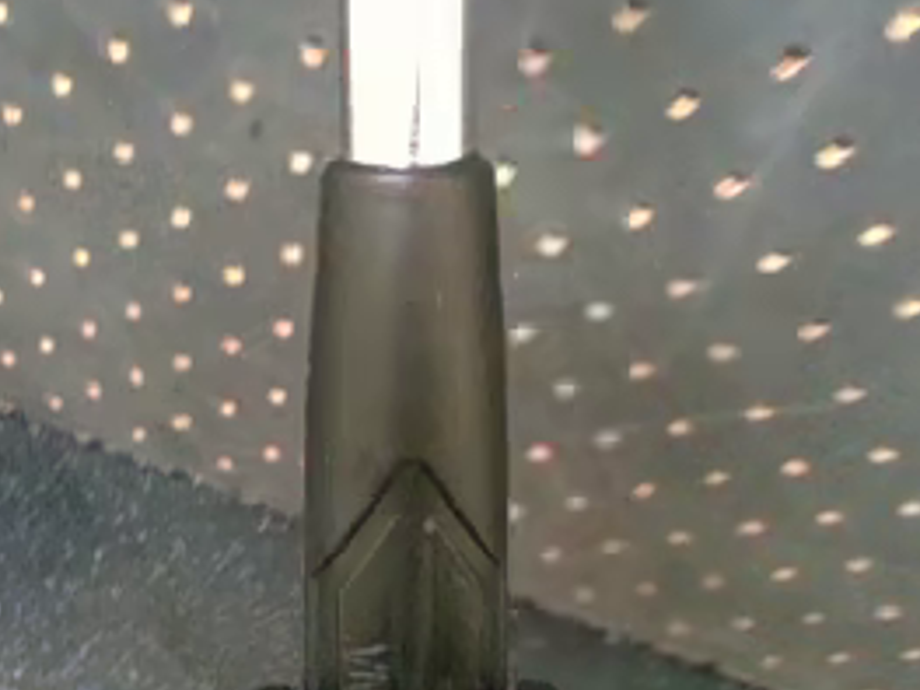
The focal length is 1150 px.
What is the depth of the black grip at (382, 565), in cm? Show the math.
True size ≈ 1.4 cm
Edge pixels: (306, 565), (501, 565)
Size in pixels = 501 − 306 = 195 px
Depth = focal length × true size ÷ size in pixels = 1150 × 1.4 ÷ 195 = 8.3 cm
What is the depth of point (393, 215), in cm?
7.9
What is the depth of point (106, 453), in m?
0.333
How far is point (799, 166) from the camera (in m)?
0.187
